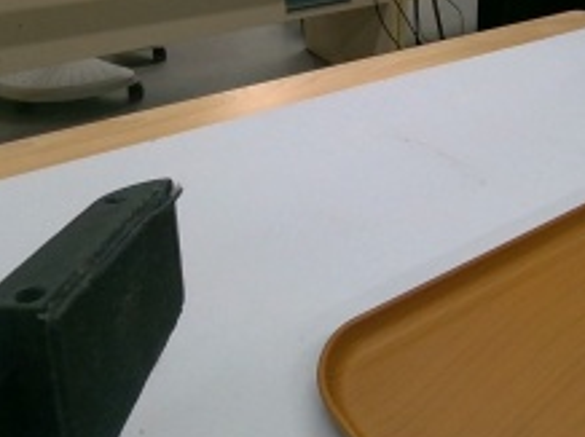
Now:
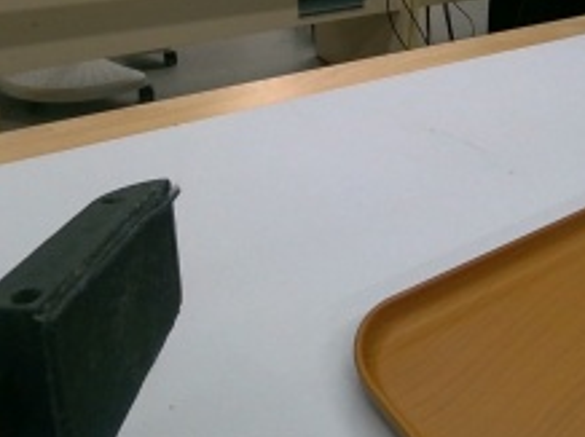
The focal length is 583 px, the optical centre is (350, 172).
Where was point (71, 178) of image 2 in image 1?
[49, 197]
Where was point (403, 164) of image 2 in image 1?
[377, 177]
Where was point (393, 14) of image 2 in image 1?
[380, 7]
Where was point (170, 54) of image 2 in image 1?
[159, 51]
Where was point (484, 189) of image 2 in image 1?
[455, 200]
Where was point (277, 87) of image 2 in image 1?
[257, 95]
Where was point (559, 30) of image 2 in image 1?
[539, 29]
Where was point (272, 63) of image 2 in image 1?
[262, 57]
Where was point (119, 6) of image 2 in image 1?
[105, 6]
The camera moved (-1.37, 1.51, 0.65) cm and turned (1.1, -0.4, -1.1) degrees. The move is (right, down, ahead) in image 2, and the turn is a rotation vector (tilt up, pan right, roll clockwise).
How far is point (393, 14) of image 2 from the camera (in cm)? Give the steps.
In image 1: (380, 7)
Lens distortion: small
Without the rotation = (380, 7) rotated by (-1.1, 0.4, 1.1) degrees = (387, 20)
Shift in x = 387 − 393 = -6 px, too small to triangulate
Depth by eye ≈ 169.8 cm
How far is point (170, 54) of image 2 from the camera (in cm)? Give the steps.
In image 1: (159, 51)
Lens distortion: small
Without the rotation = (159, 51) rotated by (-1.1, 0.4, 1.1) degrees = (166, 59)
Shift in y = 59 − 54 = 5 px, too small to triangulate
Depth by eye ≈ 211.7 cm
